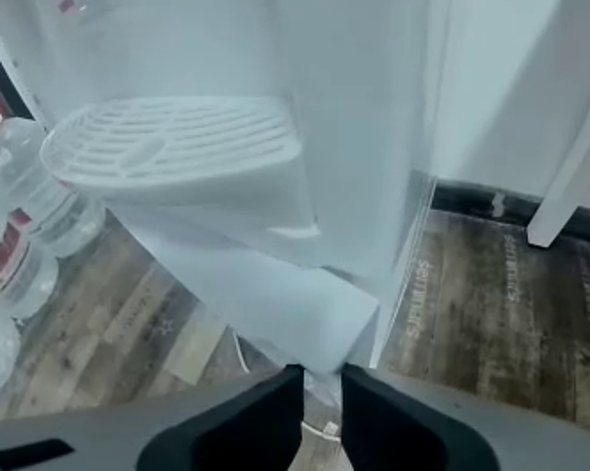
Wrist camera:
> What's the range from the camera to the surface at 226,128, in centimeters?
8.8
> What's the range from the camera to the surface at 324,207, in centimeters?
9.3
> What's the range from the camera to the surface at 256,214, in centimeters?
11.4
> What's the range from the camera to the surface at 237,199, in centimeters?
8.5
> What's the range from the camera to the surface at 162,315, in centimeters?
57.2
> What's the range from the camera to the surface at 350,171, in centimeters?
7.0
